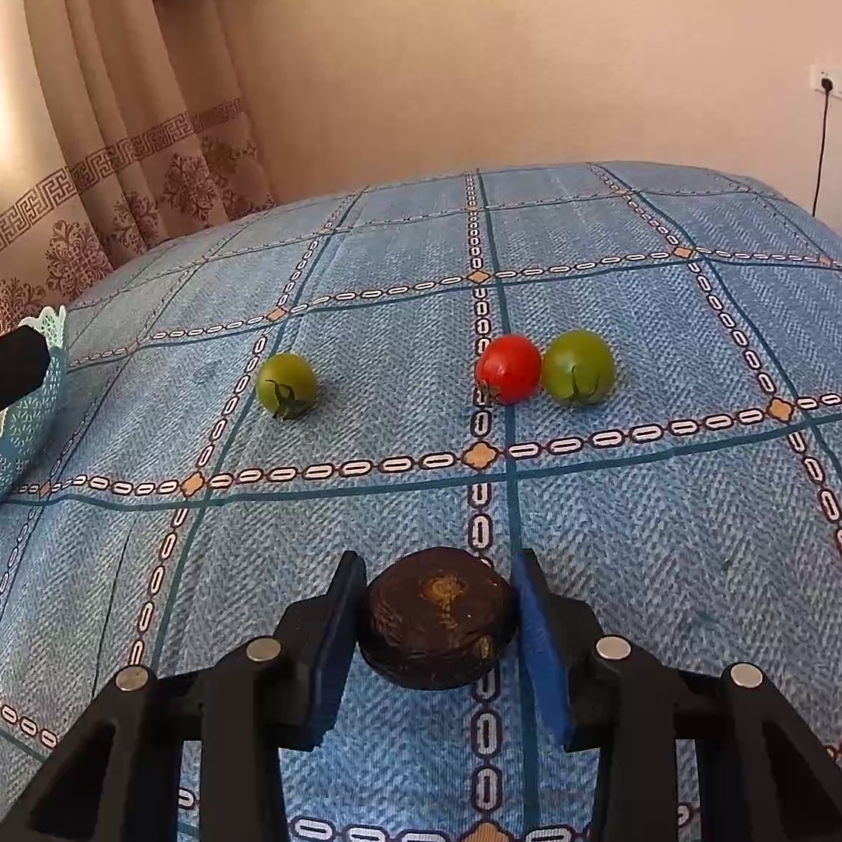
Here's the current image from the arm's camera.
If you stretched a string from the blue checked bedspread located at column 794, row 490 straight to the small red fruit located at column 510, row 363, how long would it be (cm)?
About 11.6 cm apart.
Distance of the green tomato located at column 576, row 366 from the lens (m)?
Looks like 0.156 m.
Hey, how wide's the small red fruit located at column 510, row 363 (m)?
Best guess: 0.025 m.
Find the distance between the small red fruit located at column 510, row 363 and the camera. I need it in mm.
I'd estimate 168 mm.
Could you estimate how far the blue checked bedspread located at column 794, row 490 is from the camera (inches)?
Estimated at 4.8 in.
